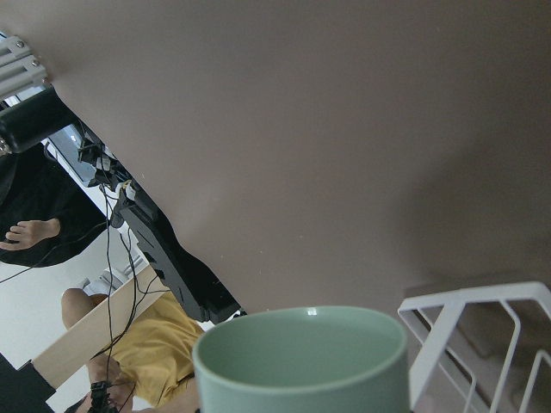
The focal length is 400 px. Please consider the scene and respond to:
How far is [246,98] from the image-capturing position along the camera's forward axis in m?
0.350

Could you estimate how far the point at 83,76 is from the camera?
52.3cm

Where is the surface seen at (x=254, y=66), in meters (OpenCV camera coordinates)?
(-0.017, -0.114, 0.320)

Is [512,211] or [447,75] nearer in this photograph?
[447,75]

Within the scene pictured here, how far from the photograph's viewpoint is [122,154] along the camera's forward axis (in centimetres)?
59.8

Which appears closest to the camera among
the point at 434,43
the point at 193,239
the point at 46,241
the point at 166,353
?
the point at 434,43

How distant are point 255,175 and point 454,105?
216mm

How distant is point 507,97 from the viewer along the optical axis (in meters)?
0.216

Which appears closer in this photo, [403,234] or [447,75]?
[447,75]

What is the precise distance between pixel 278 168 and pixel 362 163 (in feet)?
0.311

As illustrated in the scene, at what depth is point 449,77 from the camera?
9.02 inches

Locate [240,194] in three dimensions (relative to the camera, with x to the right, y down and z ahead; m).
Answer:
(-0.040, -0.017, 0.451)

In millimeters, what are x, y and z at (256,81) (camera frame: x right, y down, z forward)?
(-16, -105, 330)

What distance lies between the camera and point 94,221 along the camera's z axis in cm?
147.3

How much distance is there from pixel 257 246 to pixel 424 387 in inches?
10.68

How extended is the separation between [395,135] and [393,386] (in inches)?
7.23

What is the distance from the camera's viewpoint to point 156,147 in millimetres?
515

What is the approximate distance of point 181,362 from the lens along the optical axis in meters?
1.438

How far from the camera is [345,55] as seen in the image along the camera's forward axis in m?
0.263

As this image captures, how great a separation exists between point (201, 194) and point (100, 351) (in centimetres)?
78.7

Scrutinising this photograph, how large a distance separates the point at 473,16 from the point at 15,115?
71.0 centimetres

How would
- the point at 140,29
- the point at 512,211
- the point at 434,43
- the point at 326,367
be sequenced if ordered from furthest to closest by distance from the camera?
the point at 140,29, the point at 512,211, the point at 434,43, the point at 326,367

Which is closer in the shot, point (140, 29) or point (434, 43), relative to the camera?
point (434, 43)
